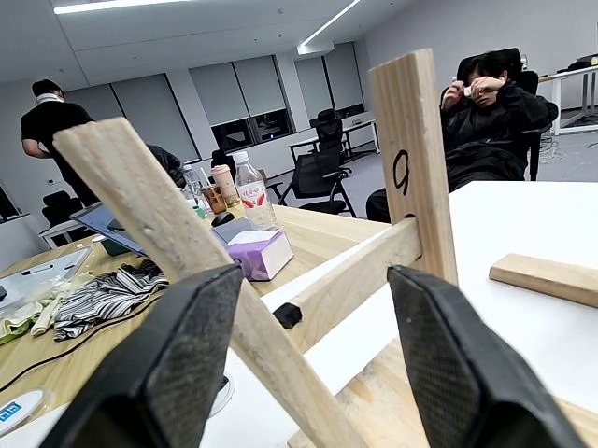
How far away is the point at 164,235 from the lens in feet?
0.319

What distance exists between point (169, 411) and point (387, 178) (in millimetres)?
179

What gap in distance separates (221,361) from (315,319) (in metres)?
0.074

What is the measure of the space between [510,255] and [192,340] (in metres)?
0.380

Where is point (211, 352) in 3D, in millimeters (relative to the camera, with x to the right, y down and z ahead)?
(-26, 29, 77)

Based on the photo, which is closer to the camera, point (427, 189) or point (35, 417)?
point (427, 189)

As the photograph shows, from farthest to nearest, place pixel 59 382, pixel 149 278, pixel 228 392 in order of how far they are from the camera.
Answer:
pixel 149 278, pixel 59 382, pixel 228 392

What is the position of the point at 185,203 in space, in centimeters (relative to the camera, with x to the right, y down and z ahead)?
(-4.4, -1.5, 10.1)

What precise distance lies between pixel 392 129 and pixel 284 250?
39.3 cm

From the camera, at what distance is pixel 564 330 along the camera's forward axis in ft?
0.809

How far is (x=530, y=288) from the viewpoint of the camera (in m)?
0.299

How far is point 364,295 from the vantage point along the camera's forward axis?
0.171 meters

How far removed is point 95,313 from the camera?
0.524m

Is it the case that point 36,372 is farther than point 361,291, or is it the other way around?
point 36,372

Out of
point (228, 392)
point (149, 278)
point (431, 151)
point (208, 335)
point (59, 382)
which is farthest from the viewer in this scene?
point (149, 278)

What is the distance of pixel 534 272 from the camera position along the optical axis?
0.975 feet

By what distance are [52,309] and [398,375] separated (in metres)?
0.716

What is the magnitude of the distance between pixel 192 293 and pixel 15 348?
0.688m

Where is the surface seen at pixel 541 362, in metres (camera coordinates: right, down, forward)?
(0.188, 0.094, 0.227)

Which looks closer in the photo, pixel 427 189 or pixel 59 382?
pixel 427 189

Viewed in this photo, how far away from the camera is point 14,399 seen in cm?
37.3

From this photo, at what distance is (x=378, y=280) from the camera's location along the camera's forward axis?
0.576 ft

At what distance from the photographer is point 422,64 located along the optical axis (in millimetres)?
151
